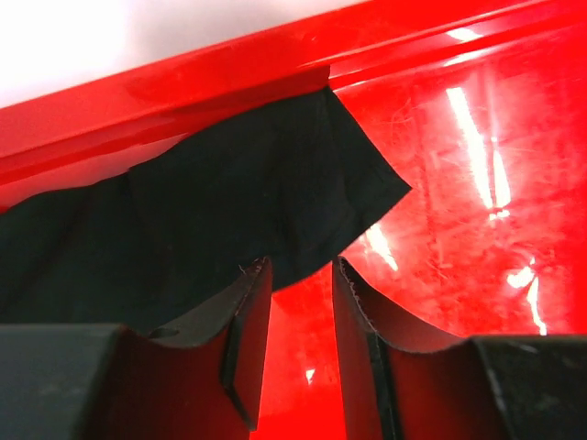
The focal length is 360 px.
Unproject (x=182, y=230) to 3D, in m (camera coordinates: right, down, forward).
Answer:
(-0.059, 0.005, 0.184)

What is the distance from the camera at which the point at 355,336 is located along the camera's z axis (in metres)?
0.072

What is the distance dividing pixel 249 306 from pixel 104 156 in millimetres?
130

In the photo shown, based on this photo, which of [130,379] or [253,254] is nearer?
[130,379]

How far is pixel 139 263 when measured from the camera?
19.0 centimetres

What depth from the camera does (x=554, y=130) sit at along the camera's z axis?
0.611ft

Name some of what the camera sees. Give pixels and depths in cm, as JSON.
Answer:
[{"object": "black sock", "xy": [229, 211], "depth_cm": 18.1}]

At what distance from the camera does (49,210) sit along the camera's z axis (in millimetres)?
181

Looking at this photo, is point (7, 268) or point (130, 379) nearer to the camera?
point (130, 379)

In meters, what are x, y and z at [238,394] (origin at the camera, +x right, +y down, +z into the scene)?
(-0.012, 0.036, 0.073)

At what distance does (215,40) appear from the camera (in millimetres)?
166

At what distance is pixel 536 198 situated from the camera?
7.75 inches

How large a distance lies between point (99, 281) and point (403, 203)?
6.66 inches

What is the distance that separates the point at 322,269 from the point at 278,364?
0.070 m

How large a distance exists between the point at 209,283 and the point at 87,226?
0.069 metres

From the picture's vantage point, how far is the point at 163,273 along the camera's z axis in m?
0.192

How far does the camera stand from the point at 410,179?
0.620 ft
